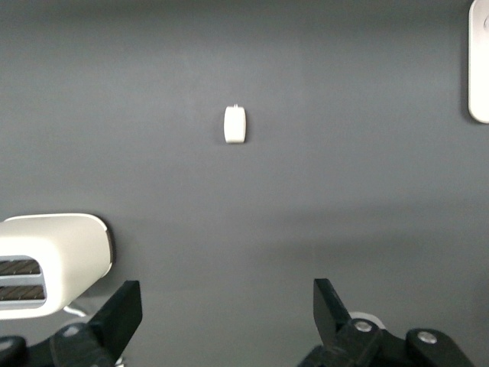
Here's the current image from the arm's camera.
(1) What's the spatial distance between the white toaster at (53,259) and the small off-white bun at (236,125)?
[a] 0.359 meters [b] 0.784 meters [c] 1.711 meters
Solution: a
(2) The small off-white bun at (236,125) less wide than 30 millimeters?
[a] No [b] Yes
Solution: a
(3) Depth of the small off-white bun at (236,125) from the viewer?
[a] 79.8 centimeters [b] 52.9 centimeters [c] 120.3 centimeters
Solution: b
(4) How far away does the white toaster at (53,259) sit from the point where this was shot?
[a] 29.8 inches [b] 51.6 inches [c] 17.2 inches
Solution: c
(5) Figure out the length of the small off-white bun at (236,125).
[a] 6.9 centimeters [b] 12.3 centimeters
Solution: a
